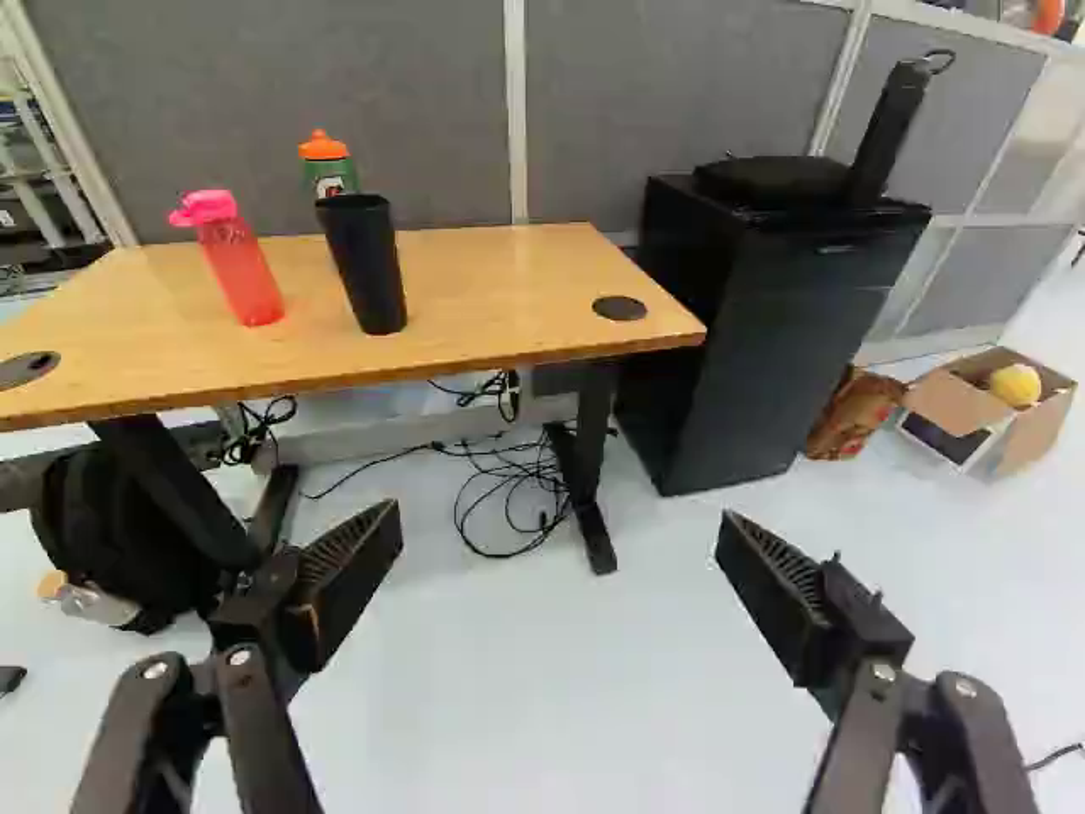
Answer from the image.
5cm: is the black cup at (356,221) wider than that? (Y/N)
Y
Say which is nearer to the lens: the green bottle at (329,165) or the pink-red bottle at (228,241).
the pink-red bottle
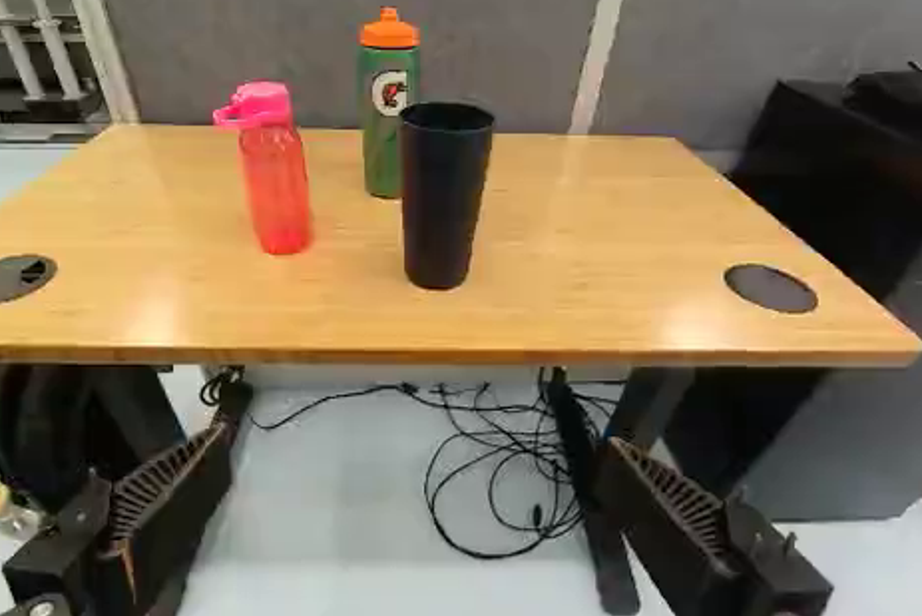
Say which is nearer to the lens: the pink-red bottle at (257,108) or the green bottle at (389,38).
the pink-red bottle
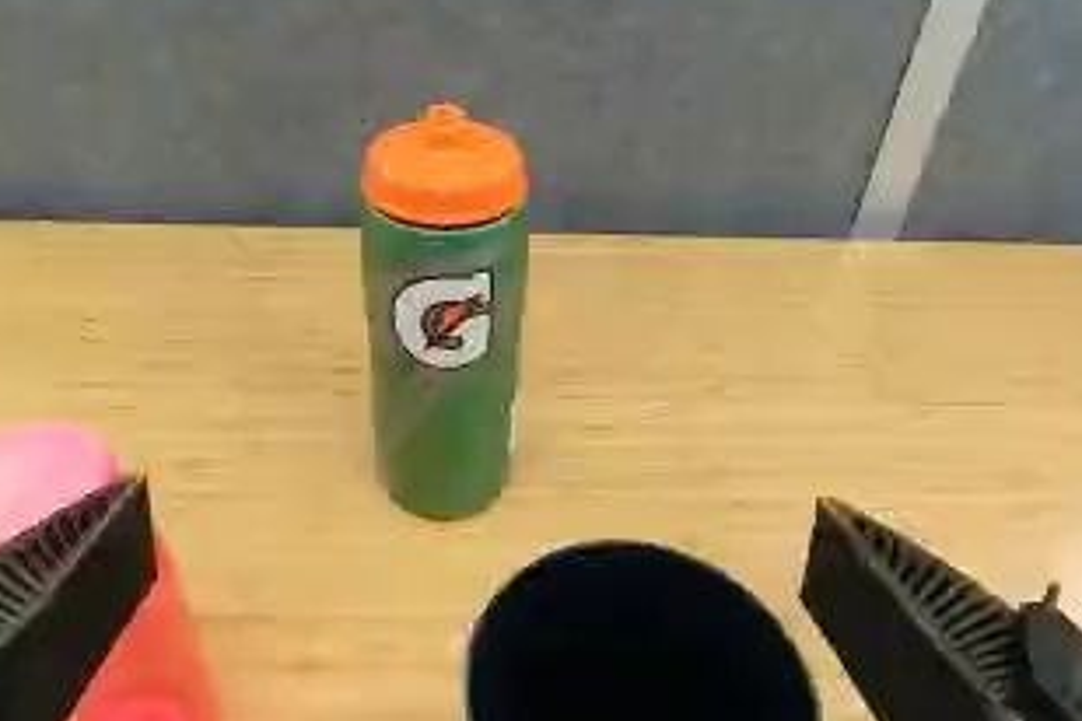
Say which is nearer to the lens: the dark cup at (642,705) or the green bottle at (439,218).
the dark cup
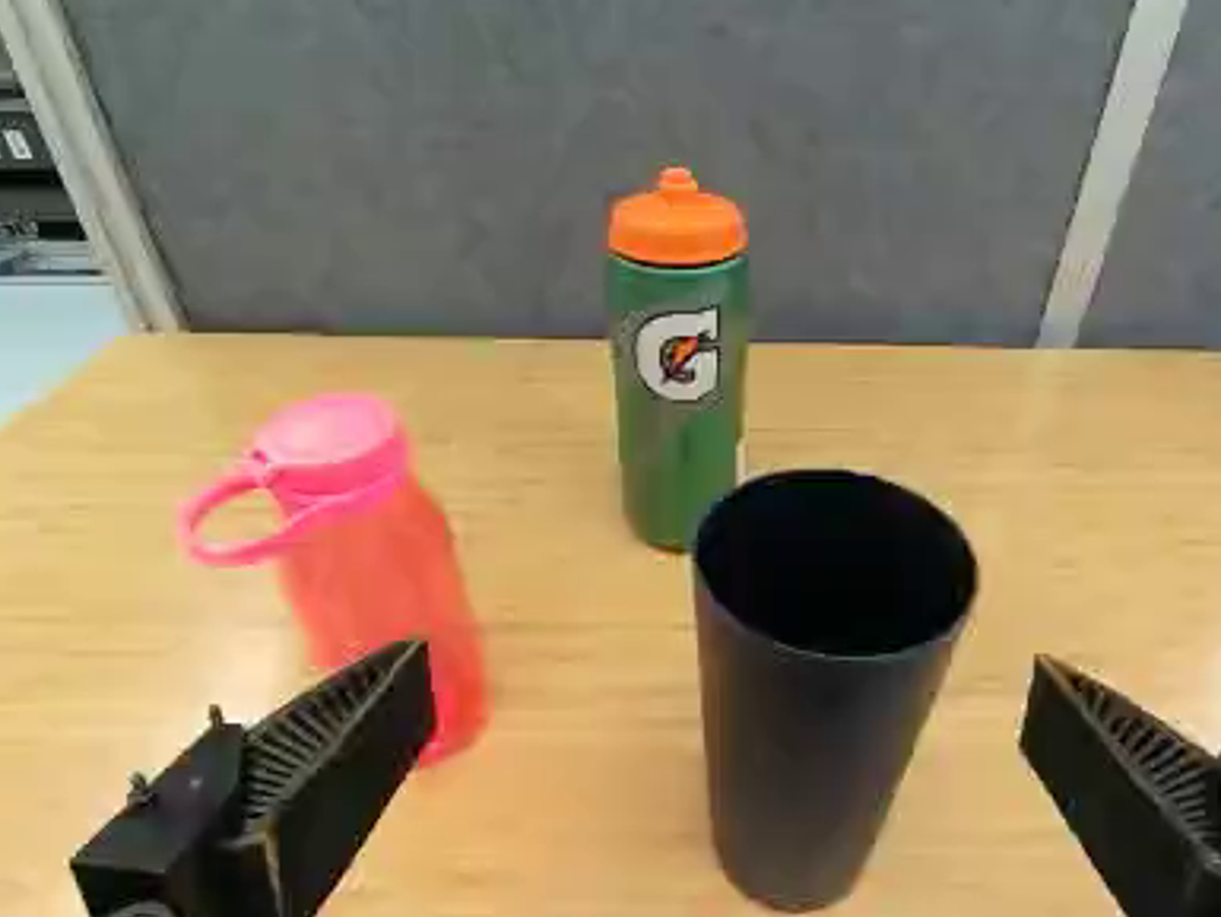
Say which is nearer to the lens: the pink-red bottle at (363,550) or the green bottle at (680,239).
the pink-red bottle
